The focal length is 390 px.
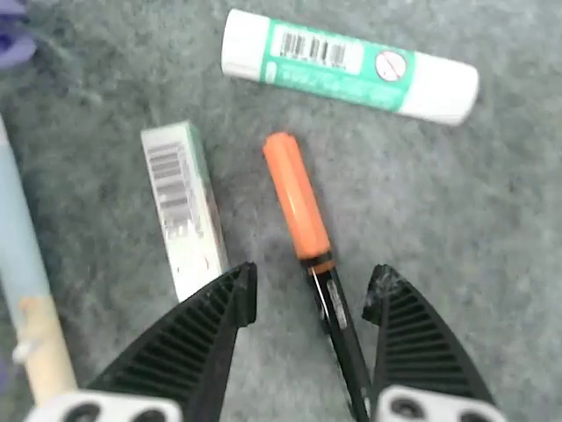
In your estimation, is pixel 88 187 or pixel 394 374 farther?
pixel 88 187

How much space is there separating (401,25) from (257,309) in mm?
119

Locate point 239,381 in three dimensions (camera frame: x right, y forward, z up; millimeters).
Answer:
(-18, 139, -60)

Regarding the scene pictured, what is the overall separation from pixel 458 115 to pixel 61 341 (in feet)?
0.493

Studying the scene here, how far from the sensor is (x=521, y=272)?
0.150 meters

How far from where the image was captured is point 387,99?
0.132 metres

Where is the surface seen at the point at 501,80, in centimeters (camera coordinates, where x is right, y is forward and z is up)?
(8.2, 15.3, 5.0)

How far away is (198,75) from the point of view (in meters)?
0.143

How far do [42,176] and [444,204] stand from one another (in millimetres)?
144

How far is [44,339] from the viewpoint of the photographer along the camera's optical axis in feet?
0.405

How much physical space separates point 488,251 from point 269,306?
0.085 metres

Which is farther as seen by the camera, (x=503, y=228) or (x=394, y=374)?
(x=503, y=228)

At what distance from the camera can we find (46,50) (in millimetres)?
139

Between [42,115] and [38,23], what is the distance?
0.109ft

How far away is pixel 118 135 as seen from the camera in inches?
5.49

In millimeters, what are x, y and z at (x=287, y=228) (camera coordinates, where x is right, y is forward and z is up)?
(-1, 143, -6)

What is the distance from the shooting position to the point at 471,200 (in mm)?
150

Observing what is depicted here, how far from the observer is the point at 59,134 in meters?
0.138

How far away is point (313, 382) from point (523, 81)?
139 millimetres

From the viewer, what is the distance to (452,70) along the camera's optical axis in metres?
0.131

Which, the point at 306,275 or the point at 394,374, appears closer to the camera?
the point at 394,374
